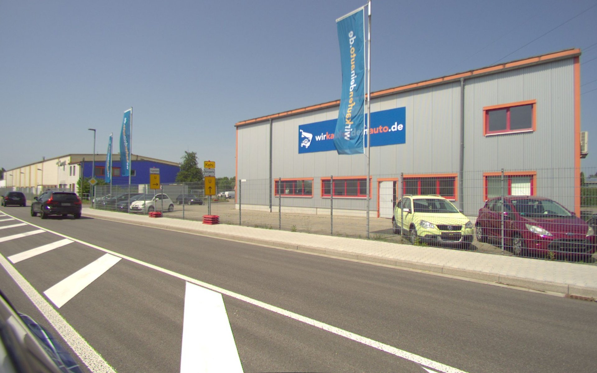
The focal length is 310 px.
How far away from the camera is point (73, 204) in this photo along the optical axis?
17.6m

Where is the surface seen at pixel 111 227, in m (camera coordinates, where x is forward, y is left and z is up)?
(14.69, 8.62, -1.94)

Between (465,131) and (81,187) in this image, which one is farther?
(81,187)

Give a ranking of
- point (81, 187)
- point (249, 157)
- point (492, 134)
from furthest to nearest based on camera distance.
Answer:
point (81, 187)
point (249, 157)
point (492, 134)

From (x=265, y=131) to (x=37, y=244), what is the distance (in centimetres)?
1801

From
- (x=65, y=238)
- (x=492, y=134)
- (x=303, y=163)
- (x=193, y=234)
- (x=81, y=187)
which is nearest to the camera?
(x=65, y=238)

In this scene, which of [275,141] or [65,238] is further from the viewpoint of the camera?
[275,141]

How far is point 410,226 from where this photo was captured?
9.88 m

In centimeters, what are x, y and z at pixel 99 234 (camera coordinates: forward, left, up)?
(1179, 739, -180)

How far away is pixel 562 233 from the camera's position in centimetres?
706

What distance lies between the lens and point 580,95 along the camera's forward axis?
12818mm

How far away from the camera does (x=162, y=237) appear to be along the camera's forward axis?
36.7 ft

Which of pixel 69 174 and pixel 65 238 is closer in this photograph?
pixel 65 238

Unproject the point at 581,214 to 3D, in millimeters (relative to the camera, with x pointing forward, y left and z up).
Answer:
(6611, -6132, -606)

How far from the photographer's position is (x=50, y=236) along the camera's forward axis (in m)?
10.7

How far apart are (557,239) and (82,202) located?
69.1ft

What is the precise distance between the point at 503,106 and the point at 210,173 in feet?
46.7

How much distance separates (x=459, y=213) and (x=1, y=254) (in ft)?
38.9

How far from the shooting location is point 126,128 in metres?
23.8

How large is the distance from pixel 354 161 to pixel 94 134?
1013 inches

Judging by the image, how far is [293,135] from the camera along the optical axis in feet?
76.4

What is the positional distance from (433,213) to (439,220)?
1.79 ft

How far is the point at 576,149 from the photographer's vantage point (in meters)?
12.9
